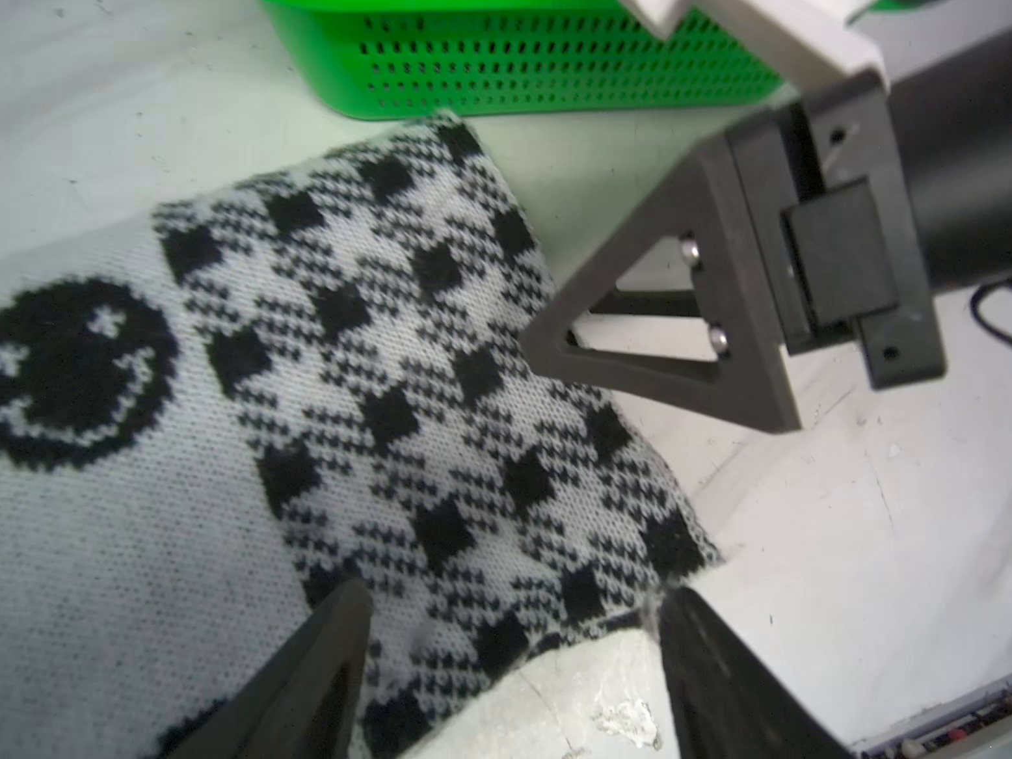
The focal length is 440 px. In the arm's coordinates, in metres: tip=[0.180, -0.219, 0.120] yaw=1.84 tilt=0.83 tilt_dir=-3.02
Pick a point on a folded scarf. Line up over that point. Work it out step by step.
Folded scarf: pixel (405, 384)
Where the gripper would land: (494, 581)
Gap right in the picture ≈ -0.037 m
Gap up in the picture ≈ 0.066 m
Picture right, in the arm's axes = (cos(yaw), sin(yaw)) = (cos(1.84), sin(1.84)) = (-0.266, 0.964)
Picture up, in the arm's axes = (-sin(yaw), cos(yaw)) = (-0.964, -0.266)
Move = gap right × picture right + gap up × picture up = -0.037 × (-0.266, 0.964) + 0.066 × (-0.964, -0.266) = (-0.054, -0.053) m
New position = tip + move = (0.180, -0.219) + (-0.054, -0.053) = (0.126, -0.272) m
Length of the move = √((-0.054)² + (-0.053)²) = 0.076 m
Already lined up (within 0.02 m)? 0.076 ≥ 0.02, so no
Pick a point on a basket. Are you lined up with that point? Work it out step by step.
Basket: pixel (514, 67)
Where the gripper would land: (494, 581)
Gap right in the picture ≈ 0.004 m
Gap up in the picture ≈ 0.223 m
Picture right, in the arm's axes = (cos(yaw), sin(yaw)) = (cos(1.84), sin(1.84)) = (-0.266, 0.964)
Picture up, in the arm's axes = (-sin(yaw), cos(yaw)) = (-0.964, -0.266)
Move = gap right × picture right + gap up × picture up = 0.004 × (-0.266, 0.964) + 0.223 × (-0.964, -0.266) = (-0.216, -0.055) m
New position = tip + move = (0.180, -0.219) + (-0.216, -0.055) = (-0.036, -0.274) m
Length of the move = √((-0.216)² + (-0.055)²) = 0.223 m
Lined up (within 0.02 m)? 0.223 ≥ 0.02, so no
